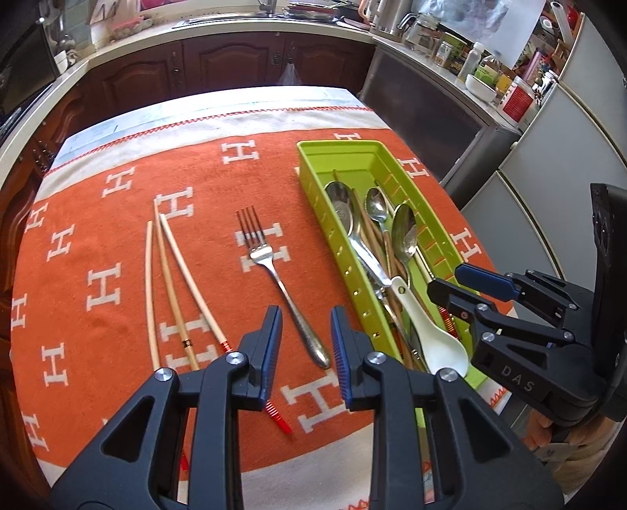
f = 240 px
Seen from the camera, the white ceramic spoon at [431, 333] lies at a depth of 0.195 meters.
The depth of pixel [330, 360] is 0.185 meters.
The white ceramic spoon at [431, 333] lies at a distance from pixel [330, 360] of about 0.099 meters.
From where the picture was taken, the steel fork at [292, 306] is about 0.203 meters away.
